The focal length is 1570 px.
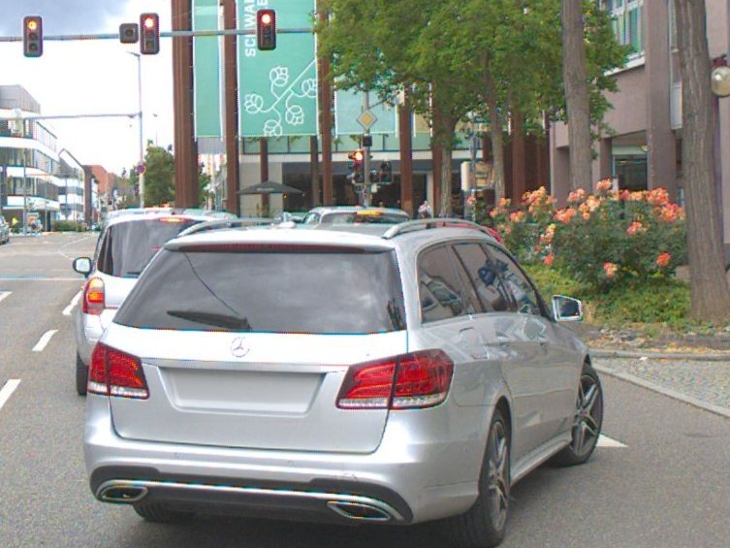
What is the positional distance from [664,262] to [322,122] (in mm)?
54041

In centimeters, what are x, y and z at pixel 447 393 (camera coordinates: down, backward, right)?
(47, -658, 34)

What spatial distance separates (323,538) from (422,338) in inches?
51.1

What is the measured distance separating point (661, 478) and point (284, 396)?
12.2 feet

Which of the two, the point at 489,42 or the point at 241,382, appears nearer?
the point at 241,382

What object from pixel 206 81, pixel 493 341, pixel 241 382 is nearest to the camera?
pixel 241 382

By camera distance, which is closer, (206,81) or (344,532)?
(344,532)

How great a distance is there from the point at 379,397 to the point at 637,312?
14942mm

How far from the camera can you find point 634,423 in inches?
494

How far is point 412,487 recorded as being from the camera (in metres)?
6.52

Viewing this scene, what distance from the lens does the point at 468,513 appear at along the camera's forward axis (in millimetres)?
7026

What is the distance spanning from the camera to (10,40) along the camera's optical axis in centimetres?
4019

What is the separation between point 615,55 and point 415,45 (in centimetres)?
725

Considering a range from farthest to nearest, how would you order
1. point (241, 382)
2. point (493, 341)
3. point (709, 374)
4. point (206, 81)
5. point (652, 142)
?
point (206, 81) → point (652, 142) → point (709, 374) → point (493, 341) → point (241, 382)

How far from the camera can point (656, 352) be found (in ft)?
57.3

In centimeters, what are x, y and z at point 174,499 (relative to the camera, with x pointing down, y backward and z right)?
(93, -678, -83)

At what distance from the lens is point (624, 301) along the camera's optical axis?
2126 cm

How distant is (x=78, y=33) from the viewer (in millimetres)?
40103

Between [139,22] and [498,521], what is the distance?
34.5 m

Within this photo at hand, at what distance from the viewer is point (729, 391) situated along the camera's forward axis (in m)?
14.7

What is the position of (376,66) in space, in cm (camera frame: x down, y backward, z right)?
(-411, -3271, 23)

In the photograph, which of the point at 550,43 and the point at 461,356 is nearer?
the point at 461,356

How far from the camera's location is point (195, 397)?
260 inches
